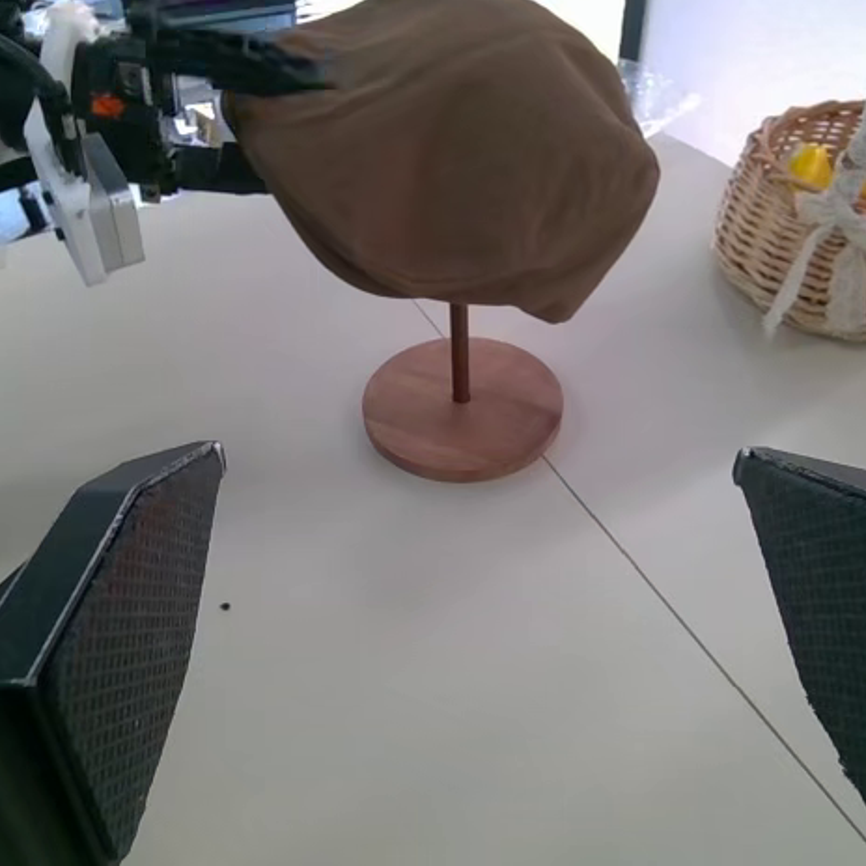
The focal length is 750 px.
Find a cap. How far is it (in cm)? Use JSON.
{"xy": [450, 139], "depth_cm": 32.9}
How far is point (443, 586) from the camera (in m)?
0.407
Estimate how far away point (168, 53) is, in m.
0.304
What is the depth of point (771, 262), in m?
0.536
